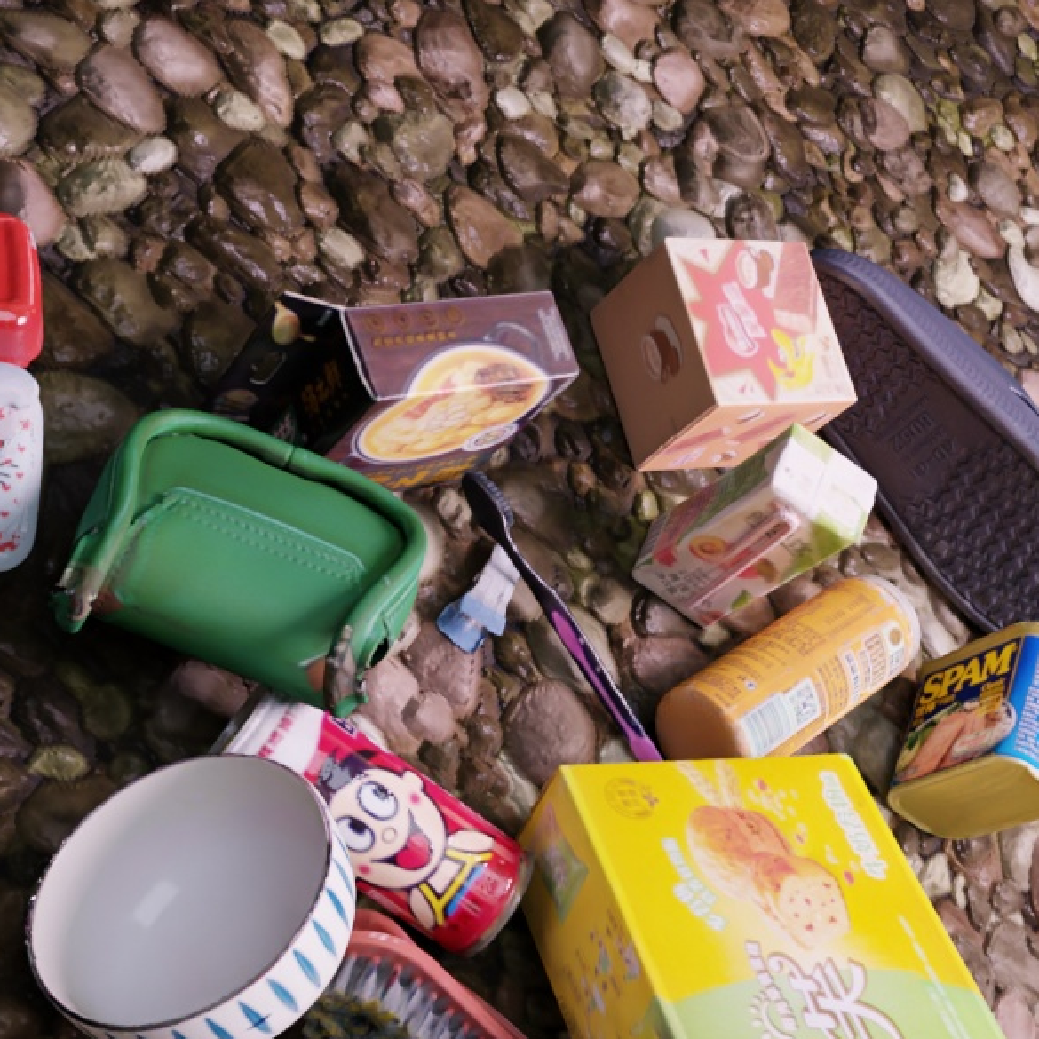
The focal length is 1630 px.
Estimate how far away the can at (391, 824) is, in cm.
66.3
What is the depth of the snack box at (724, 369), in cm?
83.8
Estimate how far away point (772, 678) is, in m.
0.772
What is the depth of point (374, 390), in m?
0.673
